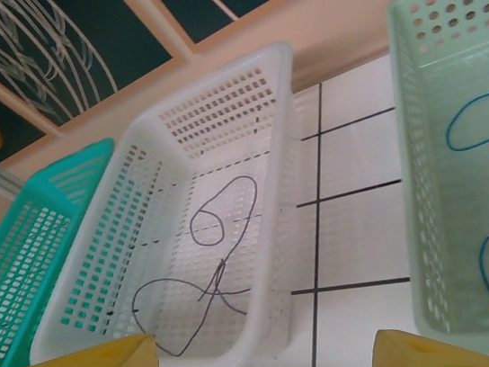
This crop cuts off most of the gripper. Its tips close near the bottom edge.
Query: To line the tool tip up with the pale green basket at pixel <457, 51>, do you move up or down in the image? Answer in JSON.
Result: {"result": "up"}
Query: Estimate the distance between the fingertips and the white basket at pixel <227, 126>. [cm] Answer in JSON.
Result: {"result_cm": 41.7}
Query: What lateral correction lines the TCP up with the pale green basket at pixel <457, 51>? [cm] Answer in JSON. Count right as positive.
Result: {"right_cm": 20.6}
Query: I need the approach-axis distance from the fingertips to the pale green basket at pixel <457, 51>. [cm] Answer in JSON.
Result: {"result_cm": 33.8}
